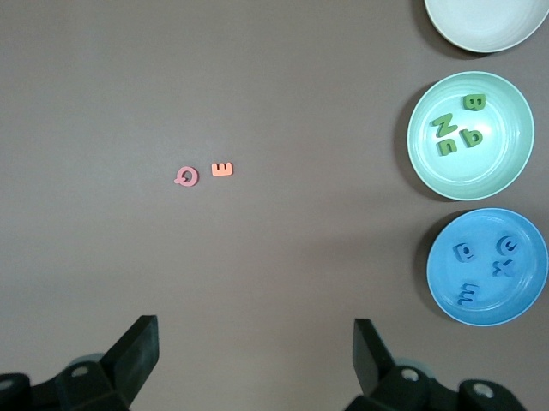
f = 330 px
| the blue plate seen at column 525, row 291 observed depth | 55.1 cm |
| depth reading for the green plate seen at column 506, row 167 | 52.9 cm |
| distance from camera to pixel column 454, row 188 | 53.5 cm |
